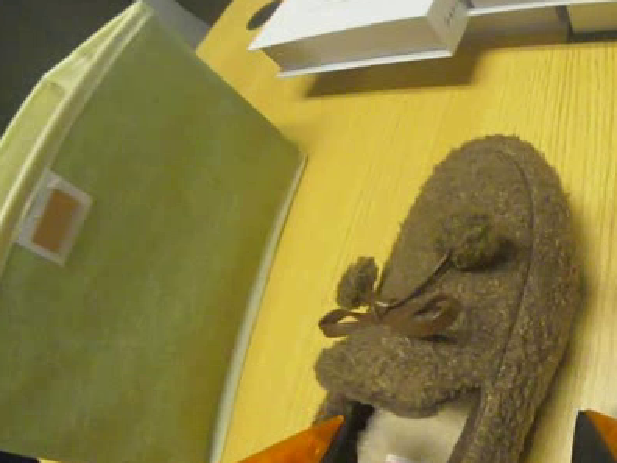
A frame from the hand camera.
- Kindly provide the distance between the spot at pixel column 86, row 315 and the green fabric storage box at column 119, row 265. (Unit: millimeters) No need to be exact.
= 34
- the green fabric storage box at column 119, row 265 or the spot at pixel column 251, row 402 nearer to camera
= green fabric storage box at column 119, row 265
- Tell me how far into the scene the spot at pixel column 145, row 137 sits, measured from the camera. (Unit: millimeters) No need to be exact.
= 260
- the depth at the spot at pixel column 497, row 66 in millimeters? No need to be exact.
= 279
